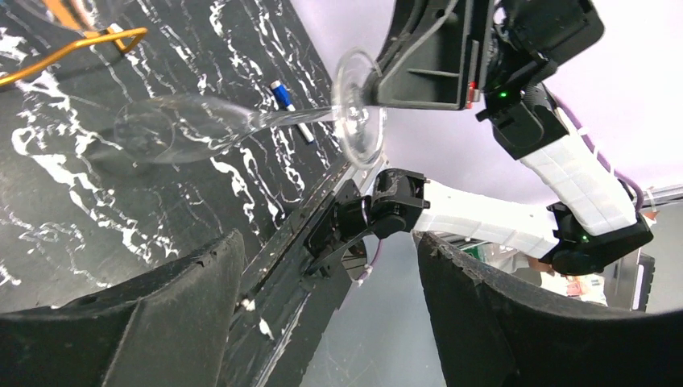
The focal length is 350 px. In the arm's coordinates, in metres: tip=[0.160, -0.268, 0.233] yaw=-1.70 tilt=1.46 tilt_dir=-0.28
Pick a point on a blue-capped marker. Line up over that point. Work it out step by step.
Blue-capped marker: pixel (278, 89)
Going straight down, the gripper lands at: (91, 301)
Gap right in the image ≈ 0.148 m
Gap up in the image ≈ 0.339 m
Image right, in the arm's axes = (cos(yaw), sin(yaw)) = (cos(-1.70), sin(-1.70)) = (-0.129, -0.992)
Image up, in the arm's axes = (-sin(yaw), cos(yaw)) = (0.992, -0.129)
Move = gap right * image right + gap up * image up = 0.148 * (-0.129, -0.992) + 0.339 * (0.992, -0.129) = (0.317, -0.191) m
Target = tip + move = (0.160, -0.268) + (0.317, -0.191) = (0.477, -0.459) m
Length of the move = sqrt(0.317^2 + (-0.191)^2) = 0.370 m
Already lined up (within 0.02 m)? 0.370 >= 0.02, so no
